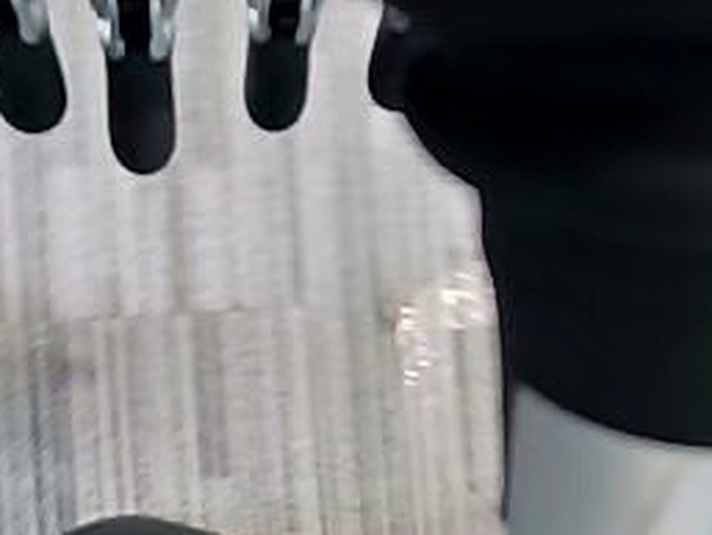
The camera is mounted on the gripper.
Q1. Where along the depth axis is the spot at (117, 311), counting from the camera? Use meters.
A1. 0.586 m

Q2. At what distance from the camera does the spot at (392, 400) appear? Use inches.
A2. 27.5 in

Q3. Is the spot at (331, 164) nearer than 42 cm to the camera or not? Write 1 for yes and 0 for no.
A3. 0

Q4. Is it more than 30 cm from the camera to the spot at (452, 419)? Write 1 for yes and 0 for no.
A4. 1

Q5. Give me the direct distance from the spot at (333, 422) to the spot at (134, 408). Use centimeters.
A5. 16.5 cm

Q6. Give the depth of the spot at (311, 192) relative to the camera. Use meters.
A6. 0.685 m

